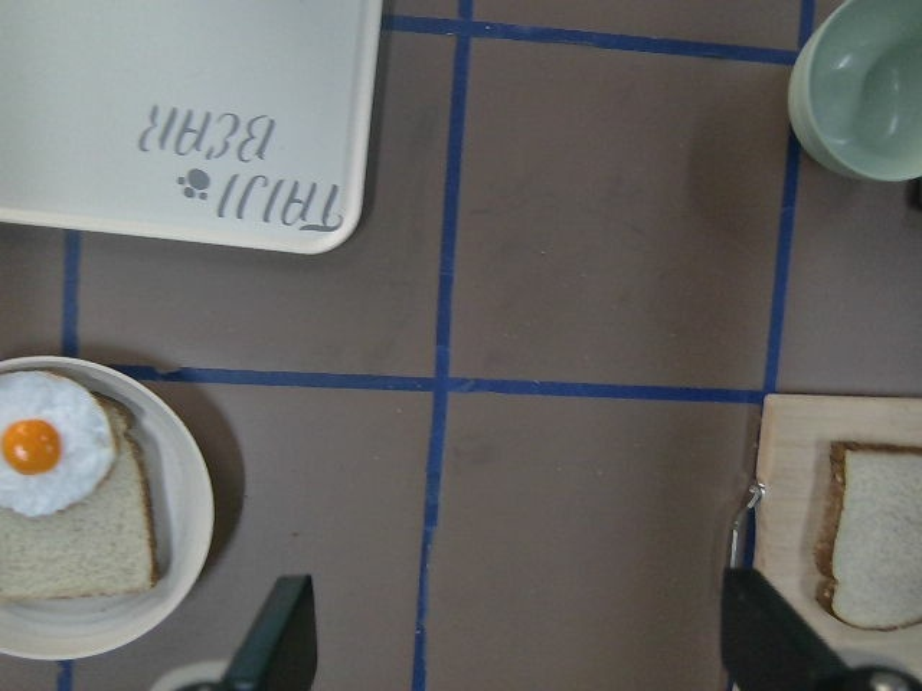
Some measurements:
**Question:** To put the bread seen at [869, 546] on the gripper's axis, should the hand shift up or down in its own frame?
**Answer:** down

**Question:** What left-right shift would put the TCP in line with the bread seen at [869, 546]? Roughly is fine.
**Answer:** 279 millimeters right

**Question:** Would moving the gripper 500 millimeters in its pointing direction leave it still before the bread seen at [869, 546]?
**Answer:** no

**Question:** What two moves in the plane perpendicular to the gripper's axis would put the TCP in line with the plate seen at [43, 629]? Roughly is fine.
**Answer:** 294 millimeters left / 158 millimeters down

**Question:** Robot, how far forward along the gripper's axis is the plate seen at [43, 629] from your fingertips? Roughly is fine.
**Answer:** 271 millimeters

